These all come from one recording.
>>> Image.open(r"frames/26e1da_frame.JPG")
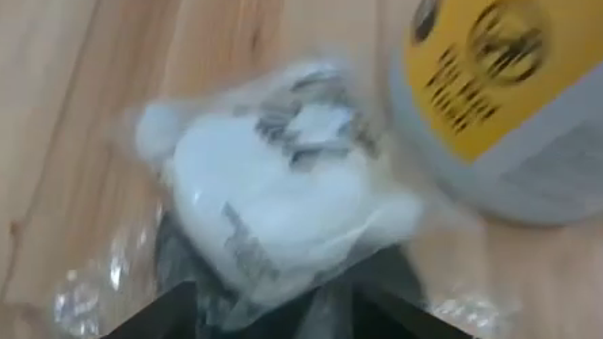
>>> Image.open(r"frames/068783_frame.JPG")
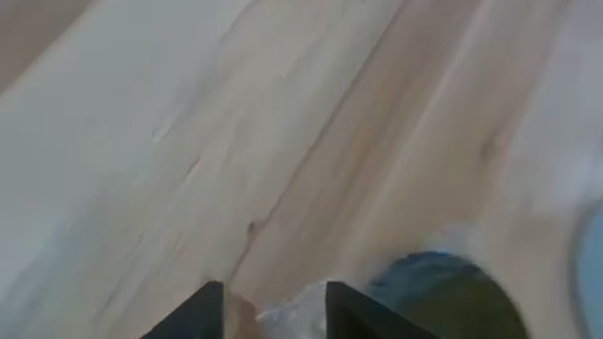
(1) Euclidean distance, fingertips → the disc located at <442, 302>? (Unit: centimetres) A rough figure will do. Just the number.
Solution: 9
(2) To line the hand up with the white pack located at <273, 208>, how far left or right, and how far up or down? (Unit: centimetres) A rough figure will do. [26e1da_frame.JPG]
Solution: 0 left, 2 up
